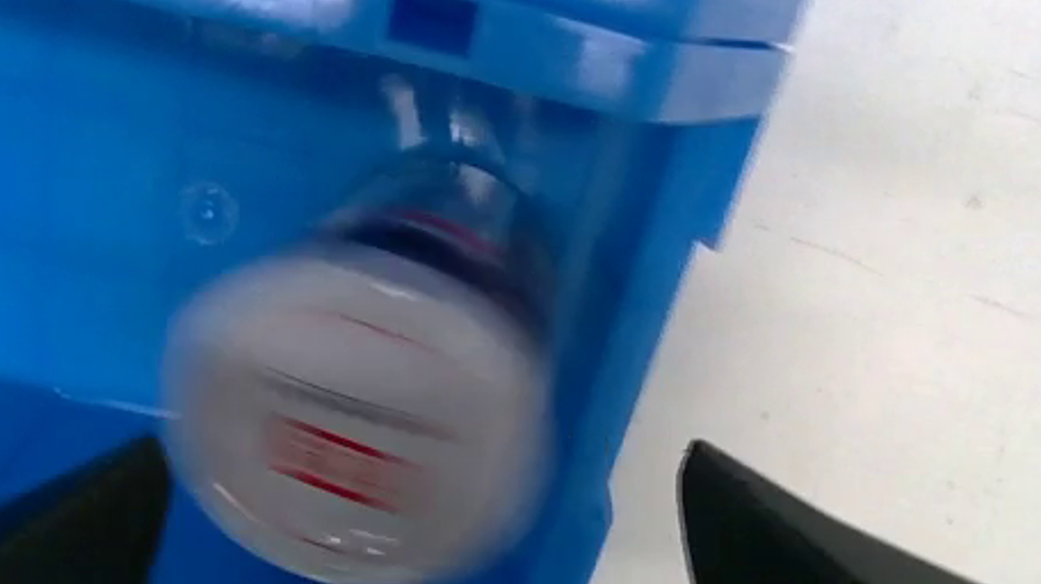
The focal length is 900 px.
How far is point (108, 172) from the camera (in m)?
0.23
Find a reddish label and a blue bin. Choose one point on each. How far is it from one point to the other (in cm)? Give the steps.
Reddish label: pixel (318, 459), depth ≈ 14.8 cm
Blue bin: pixel (35, 96), depth ≈ 22.3 cm
Offset in the image plane ≈ 11.7 cm
Depth offset = 22.3 - 14.8 = 7.5 cm
Straight-line distance = sqrt(offset in the image plane^2 + depth offset^2) = sqrt(11.7^2 + 7.5^2) = 13.9 cm
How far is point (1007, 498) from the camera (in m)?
0.28
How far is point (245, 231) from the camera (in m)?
0.24
